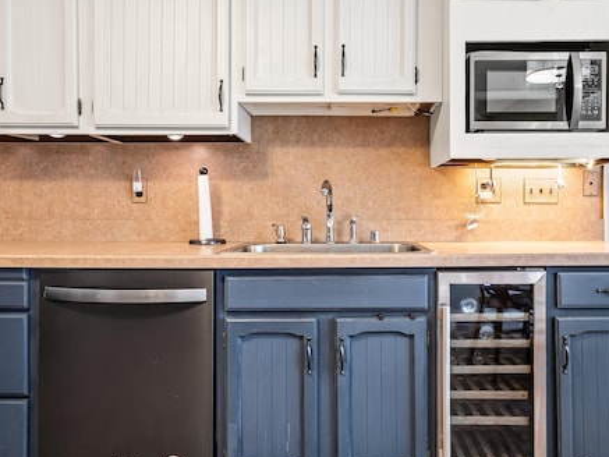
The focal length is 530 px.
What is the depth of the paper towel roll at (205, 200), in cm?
239.3
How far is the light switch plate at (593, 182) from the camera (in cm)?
252.0
